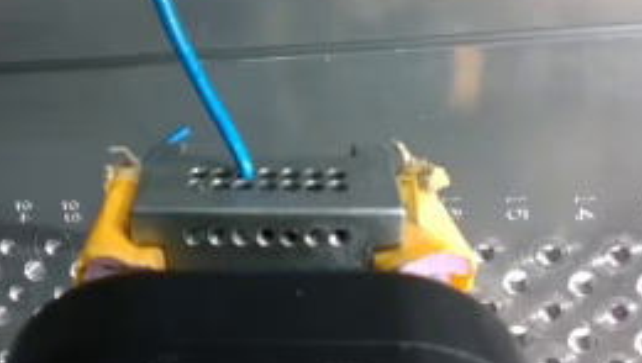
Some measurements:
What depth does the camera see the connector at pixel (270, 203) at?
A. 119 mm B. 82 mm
A
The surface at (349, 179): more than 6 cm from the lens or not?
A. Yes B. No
A
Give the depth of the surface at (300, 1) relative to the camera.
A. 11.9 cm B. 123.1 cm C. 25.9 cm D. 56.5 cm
C
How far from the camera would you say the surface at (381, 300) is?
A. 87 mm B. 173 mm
A
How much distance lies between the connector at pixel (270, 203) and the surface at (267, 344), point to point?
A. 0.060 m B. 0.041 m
B
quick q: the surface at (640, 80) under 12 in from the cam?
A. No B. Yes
B
